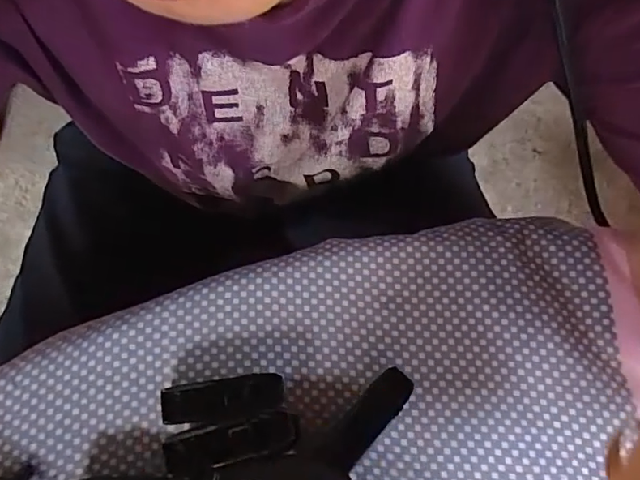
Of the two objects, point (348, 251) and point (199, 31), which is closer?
point (199, 31)

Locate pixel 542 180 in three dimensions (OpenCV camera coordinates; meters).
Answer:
(0.482, -0.129, 1.111)

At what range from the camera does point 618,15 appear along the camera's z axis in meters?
0.187

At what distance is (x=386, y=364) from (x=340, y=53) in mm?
151

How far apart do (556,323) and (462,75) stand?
0.425 ft

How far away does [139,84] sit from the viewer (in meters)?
0.250

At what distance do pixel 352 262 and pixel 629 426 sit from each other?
0.149 meters

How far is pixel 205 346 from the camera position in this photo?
0.251m

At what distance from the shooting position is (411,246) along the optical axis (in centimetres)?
26.8

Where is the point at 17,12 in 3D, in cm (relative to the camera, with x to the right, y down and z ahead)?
(-12.5, -9.4, 21.1)

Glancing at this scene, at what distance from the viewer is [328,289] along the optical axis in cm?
25.9

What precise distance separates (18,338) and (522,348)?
1.245 feet

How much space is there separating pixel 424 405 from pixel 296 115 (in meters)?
0.167

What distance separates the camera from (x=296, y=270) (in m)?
0.262

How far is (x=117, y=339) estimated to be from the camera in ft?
0.823

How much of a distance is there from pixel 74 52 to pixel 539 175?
1058mm

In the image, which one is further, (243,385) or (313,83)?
(313,83)

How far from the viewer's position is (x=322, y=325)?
254 millimetres

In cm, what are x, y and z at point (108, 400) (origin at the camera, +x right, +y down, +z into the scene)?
(-10.1, 7.6, 24.5)

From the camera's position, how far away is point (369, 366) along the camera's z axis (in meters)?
0.249

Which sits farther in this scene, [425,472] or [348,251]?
[348,251]
